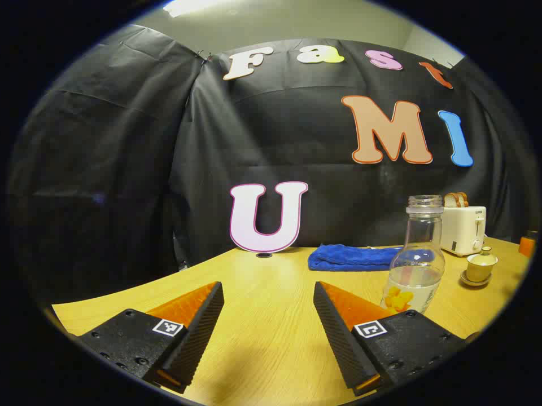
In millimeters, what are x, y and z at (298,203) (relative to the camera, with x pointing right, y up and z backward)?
(105, -1, -691)

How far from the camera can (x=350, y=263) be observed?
1.370 feet

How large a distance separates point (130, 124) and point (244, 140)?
510 millimetres

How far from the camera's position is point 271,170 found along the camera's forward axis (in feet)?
2.438

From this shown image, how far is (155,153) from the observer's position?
635mm

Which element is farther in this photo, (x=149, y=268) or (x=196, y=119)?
(x=196, y=119)

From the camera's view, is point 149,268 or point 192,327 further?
point 149,268

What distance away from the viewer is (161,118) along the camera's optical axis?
0.626m

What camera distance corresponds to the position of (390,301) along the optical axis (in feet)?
0.390

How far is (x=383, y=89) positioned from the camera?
526 millimetres

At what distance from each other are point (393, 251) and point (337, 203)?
30.8 centimetres

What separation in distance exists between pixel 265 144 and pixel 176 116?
0.480 meters

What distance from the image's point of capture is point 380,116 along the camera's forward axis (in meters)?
0.532

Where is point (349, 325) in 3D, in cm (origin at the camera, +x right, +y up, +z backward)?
(4.3, -7.6, -7.1)

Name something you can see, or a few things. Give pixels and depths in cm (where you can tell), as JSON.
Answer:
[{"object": "table", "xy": [260, 338], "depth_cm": 17.2}, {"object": "water bottle", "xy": [416, 256]}]

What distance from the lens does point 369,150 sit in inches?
22.19

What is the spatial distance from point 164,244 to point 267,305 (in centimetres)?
63.7
